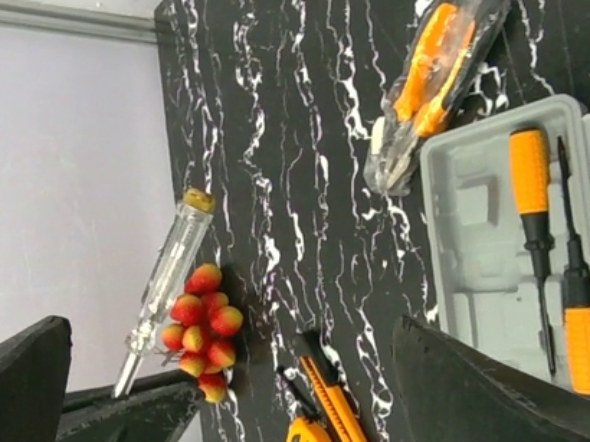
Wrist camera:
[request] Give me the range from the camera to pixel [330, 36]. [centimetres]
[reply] Looks like 56.4 centimetres.
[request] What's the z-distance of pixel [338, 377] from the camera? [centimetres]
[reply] Approximately 56.5 centimetres.
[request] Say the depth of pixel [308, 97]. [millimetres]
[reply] 592 millimetres from the camera.
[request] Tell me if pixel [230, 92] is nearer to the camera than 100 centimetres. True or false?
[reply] True.
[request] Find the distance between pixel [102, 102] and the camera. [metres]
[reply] Estimated at 0.851 metres.
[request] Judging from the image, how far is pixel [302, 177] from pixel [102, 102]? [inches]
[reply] That's roughly 16.3 inches.
